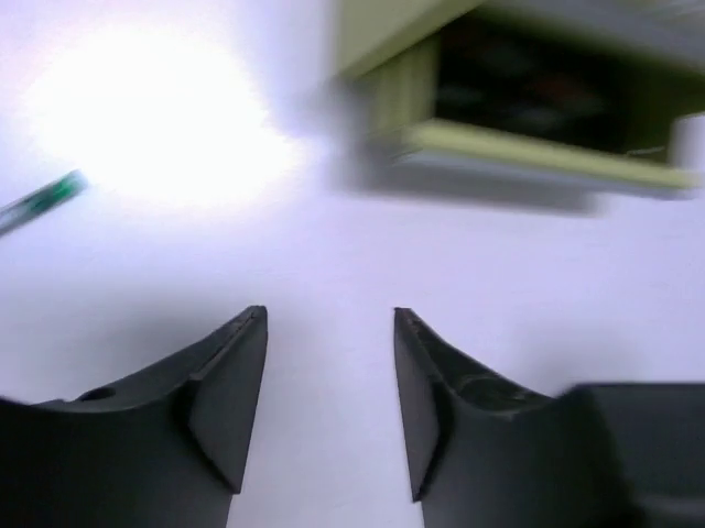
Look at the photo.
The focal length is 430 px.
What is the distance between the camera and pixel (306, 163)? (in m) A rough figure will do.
0.27 metres.
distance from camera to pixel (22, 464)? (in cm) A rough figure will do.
4 centimetres.
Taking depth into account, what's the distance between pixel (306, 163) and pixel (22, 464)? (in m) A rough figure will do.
0.25 metres.
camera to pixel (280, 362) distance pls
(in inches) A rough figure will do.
11 inches.
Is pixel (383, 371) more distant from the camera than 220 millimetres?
Yep.
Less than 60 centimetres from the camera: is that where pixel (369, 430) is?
Yep.
